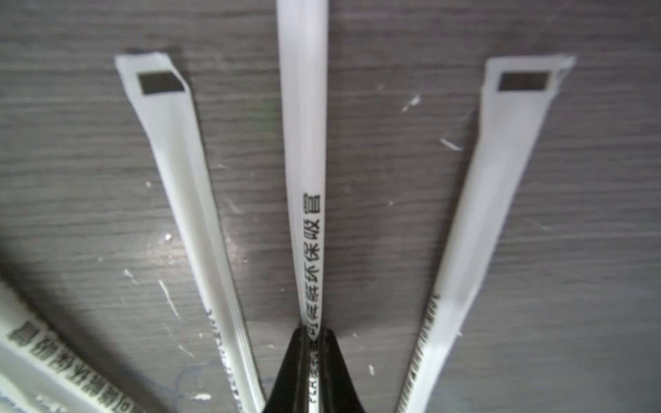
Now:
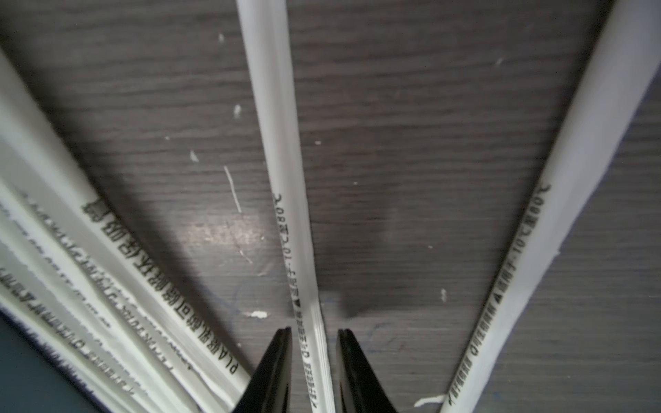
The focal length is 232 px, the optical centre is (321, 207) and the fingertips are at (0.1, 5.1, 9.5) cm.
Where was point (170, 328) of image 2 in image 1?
out of view
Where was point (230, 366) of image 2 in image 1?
out of view
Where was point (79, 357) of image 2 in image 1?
out of view
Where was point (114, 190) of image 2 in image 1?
[46, 302]
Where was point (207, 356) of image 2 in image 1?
out of view
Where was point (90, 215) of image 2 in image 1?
[17, 341]
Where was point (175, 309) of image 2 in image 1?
[112, 409]
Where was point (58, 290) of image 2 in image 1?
out of view
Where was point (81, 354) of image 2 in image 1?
out of view
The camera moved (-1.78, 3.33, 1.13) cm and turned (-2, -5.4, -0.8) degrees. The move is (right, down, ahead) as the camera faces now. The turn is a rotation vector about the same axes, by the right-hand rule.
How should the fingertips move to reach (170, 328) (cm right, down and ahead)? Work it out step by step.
In image 1: out of view, so can't triangulate
Estimated depth ≈ 10.0 cm
Right of the camera ≈ -6.5 cm
Down from the camera ≈ 4.9 cm
From the fingertips = (right, down, depth) - fingertips = (-6.5, 4.9, 10.0) - (0.1, 5.1, 9.5) = (-6.6, -0.2, 0.5) cm
Is that point where the fingertips would close? no
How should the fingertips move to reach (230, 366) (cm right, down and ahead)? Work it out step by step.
In image 1: out of view, so can't triangulate
Estimated depth ≈ 11.3 cm
Right of the camera ≈ -4.4 cm
Down from the camera ≈ 7.3 cm
From the fingertips = (right, down, depth) - fingertips = (-4.4, 7.3, 11.3) - (0.1, 5.1, 9.5) = (-4.5, 2.2, 1.8) cm
Is that point where the fingertips would close? no
